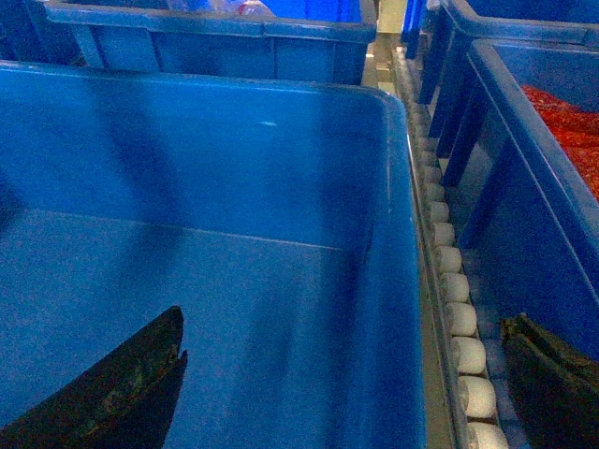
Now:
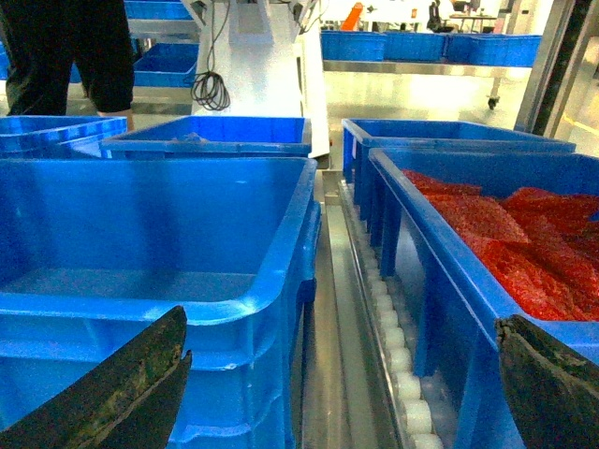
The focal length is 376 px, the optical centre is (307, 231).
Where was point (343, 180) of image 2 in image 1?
[399, 47]
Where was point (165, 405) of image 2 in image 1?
on the gripper
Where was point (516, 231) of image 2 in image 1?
out of view
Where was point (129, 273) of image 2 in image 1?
[118, 223]
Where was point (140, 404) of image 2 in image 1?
on the gripper
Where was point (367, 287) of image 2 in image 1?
[432, 255]
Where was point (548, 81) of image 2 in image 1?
out of view
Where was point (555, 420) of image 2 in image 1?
on the gripper
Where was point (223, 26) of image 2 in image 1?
out of view
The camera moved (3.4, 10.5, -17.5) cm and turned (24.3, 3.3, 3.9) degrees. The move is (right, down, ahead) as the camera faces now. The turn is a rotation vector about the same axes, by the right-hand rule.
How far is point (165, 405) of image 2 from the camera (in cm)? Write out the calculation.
Match in image 1: it moves with the camera, so can't triangulate
Depth ≈ 8.6 cm
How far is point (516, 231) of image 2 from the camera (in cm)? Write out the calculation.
Match in image 1: out of view, so can't triangulate
Depth ≈ 45.7 cm
